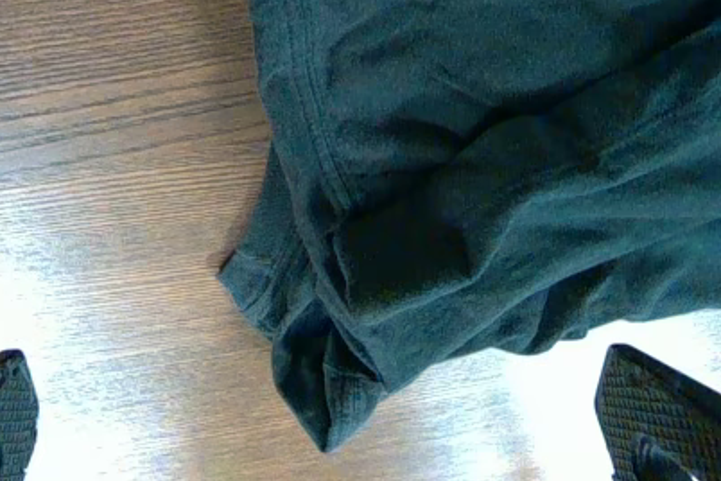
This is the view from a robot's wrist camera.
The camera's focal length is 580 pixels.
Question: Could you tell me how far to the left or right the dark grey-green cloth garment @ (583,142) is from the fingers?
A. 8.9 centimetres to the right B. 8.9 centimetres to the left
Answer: A

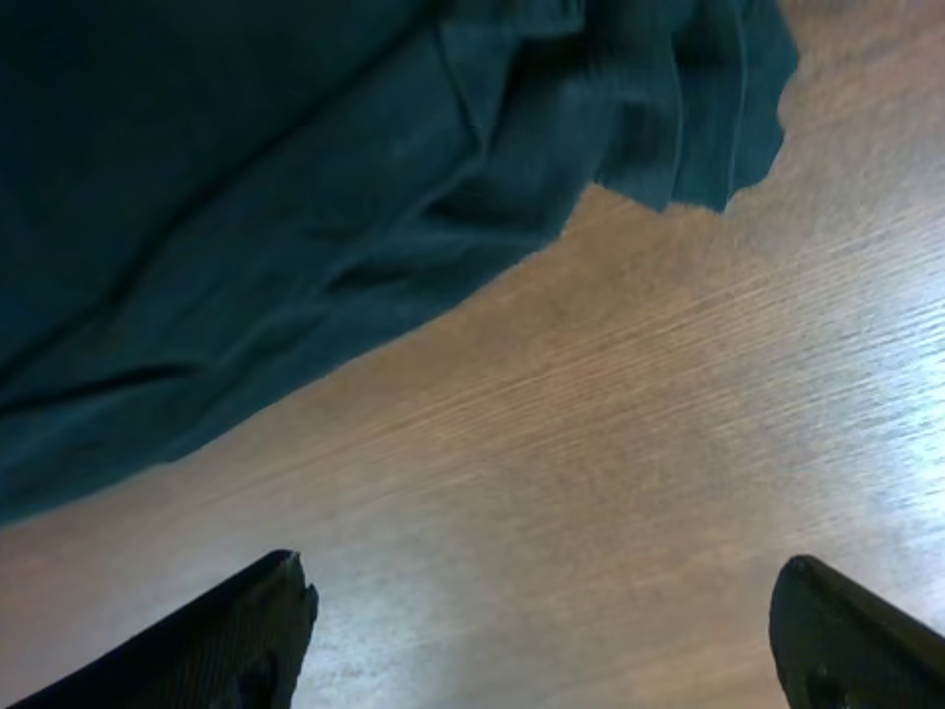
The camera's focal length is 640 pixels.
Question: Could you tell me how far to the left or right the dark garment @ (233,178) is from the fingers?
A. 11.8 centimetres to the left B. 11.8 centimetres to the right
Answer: A

